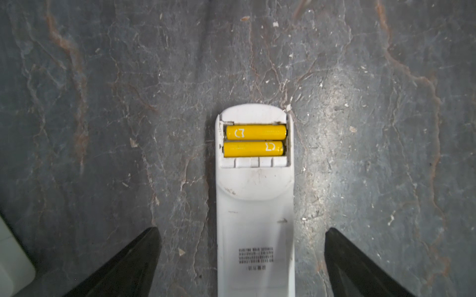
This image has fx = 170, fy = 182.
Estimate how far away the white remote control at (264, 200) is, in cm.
11.9
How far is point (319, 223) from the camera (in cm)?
13.3
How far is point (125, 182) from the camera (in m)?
0.131
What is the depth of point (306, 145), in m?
0.134
